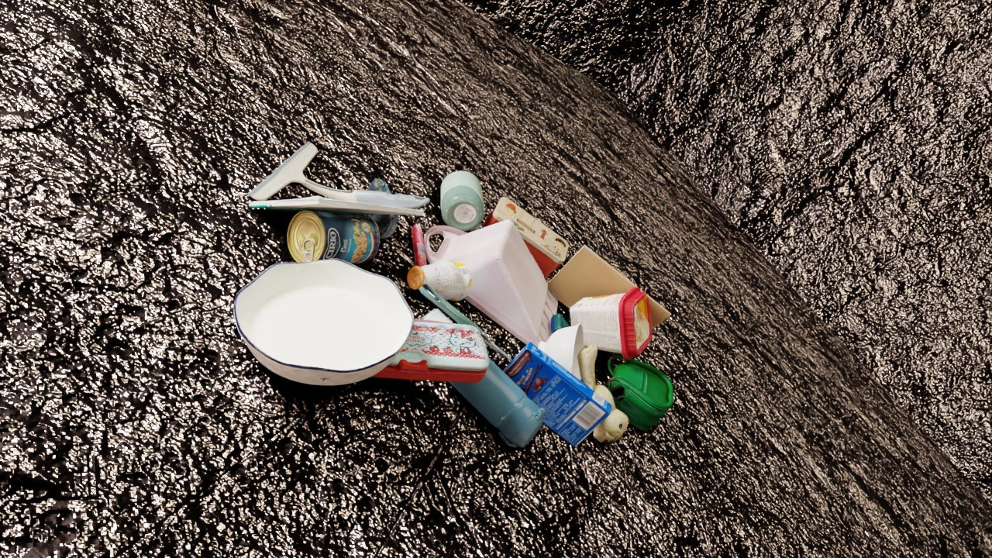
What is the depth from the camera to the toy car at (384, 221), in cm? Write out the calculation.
Edge pixels: (373, 179), (390, 237)
Physical size across the line of sight ≈ 10.1 cm
Size in the image = √((390 − 373)² + (237 − 179)²) = 60 px
Focal length ≈ 710 px
Distance = focal length × physical size ÷ size in the image = 710 × 10.1 ÷ 60 = 119.5 cm
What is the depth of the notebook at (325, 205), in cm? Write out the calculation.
Edge pixels: (248, 203), (424, 210)
Physical size across the line of sight ≈ 25.9 cm
Size in the image = √((424 − 248)² + (210 − 203)²) = 176 px
Distance = focal length × physical size ÷ size in the image = 710 × 25.9 ÷ 176 = 104.5 cm
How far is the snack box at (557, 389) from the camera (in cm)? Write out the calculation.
Edge pixels: (511, 361), (594, 428)
Physical size across the line of sight ≈ 15.7 cm
Size in the image = √((594 − 511)² + (428 − 361)²) = 107 px
Distance = focal length × physical size ÷ size in the image = 710 × 15.7 ÷ 107 = 104.2 cm
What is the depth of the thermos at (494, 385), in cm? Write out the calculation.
Edge pixels: (421, 318), (537, 431)
Physical size across the line of sight ≈ 22.2 cm
Size in the image = √((537 − 421)² + (431 − 318)²) = 162 px
Distance = focal length × physical size ÷ size in the image = 710 × 22.2 ÷ 162 = 97.3 cm
